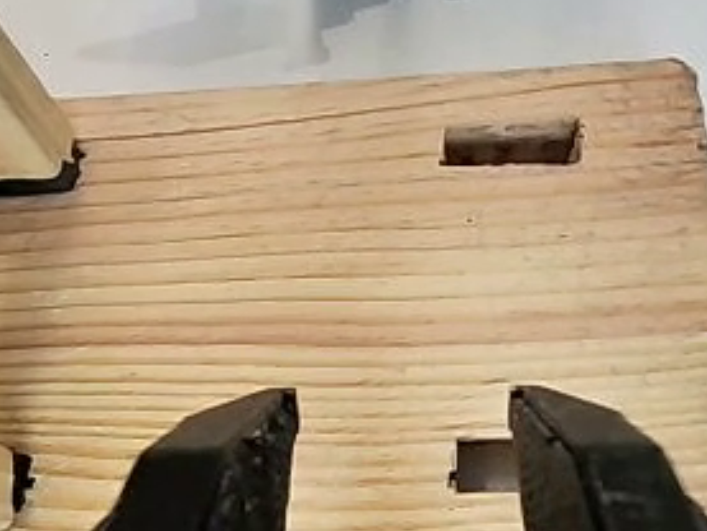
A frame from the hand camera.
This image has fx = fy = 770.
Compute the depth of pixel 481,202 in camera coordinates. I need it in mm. 182 millimetres
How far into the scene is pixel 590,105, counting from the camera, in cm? 19.2 centimetres
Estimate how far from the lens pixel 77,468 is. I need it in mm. 163 millimetres
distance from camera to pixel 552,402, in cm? 8.7 centimetres
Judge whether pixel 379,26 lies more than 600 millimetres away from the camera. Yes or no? No
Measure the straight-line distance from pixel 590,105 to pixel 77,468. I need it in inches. 5.7 inches
